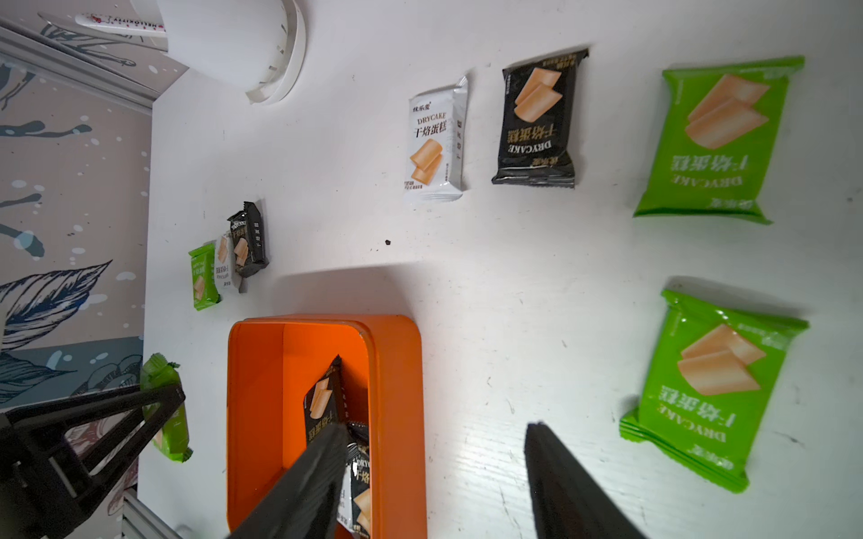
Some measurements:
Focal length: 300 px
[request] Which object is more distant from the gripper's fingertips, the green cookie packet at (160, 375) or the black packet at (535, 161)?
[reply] the green cookie packet
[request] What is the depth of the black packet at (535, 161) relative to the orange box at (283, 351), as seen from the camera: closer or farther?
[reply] closer
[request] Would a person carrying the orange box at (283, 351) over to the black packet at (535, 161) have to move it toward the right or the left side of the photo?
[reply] right
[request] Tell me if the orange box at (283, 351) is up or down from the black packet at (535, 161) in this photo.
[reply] down
